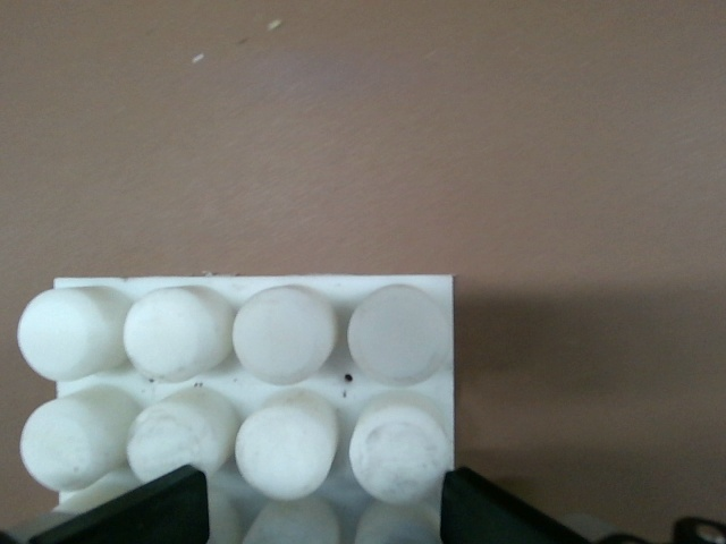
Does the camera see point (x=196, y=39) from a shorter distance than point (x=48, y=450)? No
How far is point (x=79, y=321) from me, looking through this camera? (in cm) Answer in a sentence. Relative to the camera, point (x=79, y=321) sits at a depth of 12.2 cm.
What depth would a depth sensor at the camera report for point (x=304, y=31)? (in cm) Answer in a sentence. The depth of point (x=304, y=31) is 14.2 cm.
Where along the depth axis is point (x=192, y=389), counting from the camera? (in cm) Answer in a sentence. The depth of point (x=192, y=389) is 13.3 cm.
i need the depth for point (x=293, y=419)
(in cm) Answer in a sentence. Relative to the camera, point (x=293, y=419) sits at a depth of 11.8 cm.
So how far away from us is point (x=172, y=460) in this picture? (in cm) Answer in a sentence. From the lens, point (x=172, y=460) is about 12.2 cm away.
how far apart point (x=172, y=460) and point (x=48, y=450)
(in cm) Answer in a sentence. The vector from point (x=172, y=460) to point (x=48, y=450) has a length of 3.5 cm.
